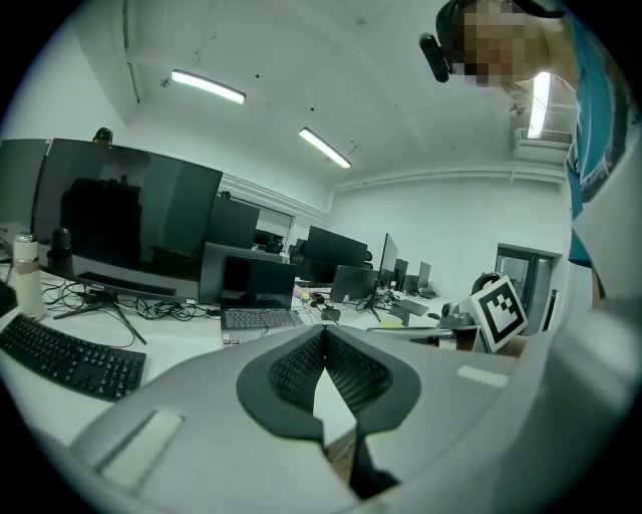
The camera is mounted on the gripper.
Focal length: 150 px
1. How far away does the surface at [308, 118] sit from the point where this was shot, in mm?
Approximately 2227 mm.
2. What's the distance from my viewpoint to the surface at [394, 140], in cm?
Approximately 226.4 cm.
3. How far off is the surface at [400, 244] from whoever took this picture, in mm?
Approximately 2679 mm.
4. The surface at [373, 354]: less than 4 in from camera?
Yes.
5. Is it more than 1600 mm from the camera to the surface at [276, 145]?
Yes.
